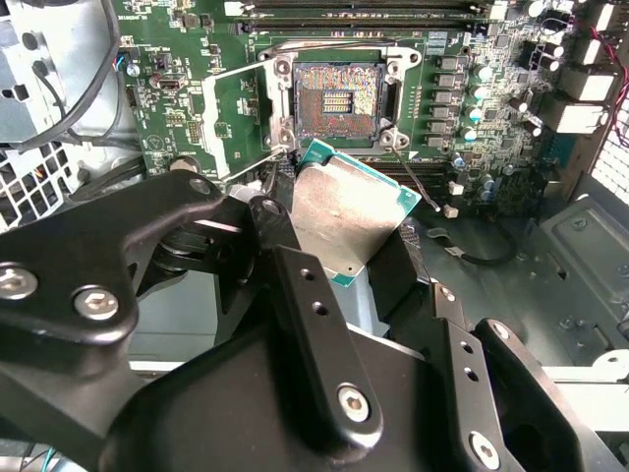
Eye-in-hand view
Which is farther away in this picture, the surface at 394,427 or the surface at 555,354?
surface at 555,354
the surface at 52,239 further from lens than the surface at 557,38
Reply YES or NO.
NO.
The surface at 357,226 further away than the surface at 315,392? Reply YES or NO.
YES.
